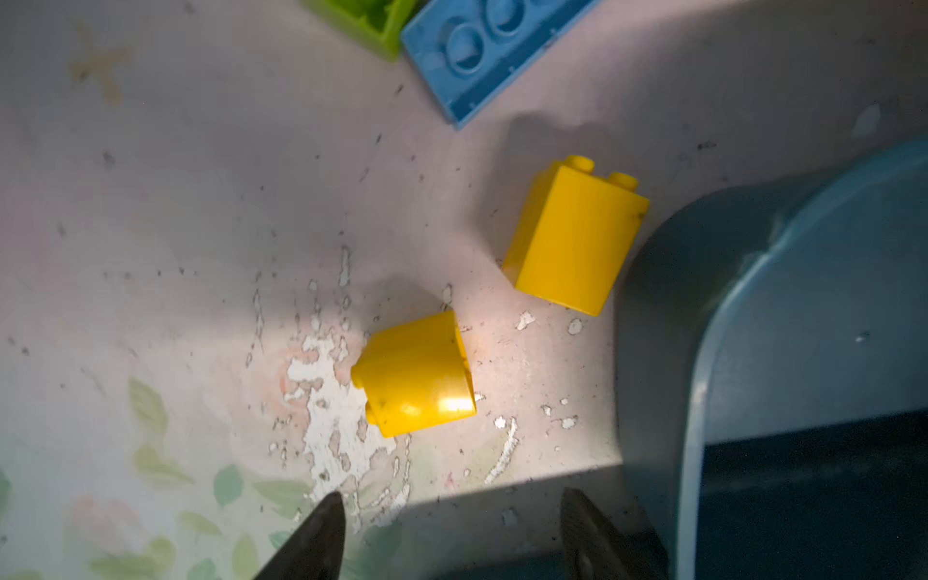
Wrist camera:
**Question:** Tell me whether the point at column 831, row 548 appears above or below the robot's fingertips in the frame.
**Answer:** Below

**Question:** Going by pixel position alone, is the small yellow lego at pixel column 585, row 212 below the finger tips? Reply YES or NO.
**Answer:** NO

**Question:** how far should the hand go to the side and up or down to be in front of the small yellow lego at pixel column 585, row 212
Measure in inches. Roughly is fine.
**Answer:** Right 2 inches and up 3 inches

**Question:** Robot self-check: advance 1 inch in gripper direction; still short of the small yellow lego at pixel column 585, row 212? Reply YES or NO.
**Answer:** YES

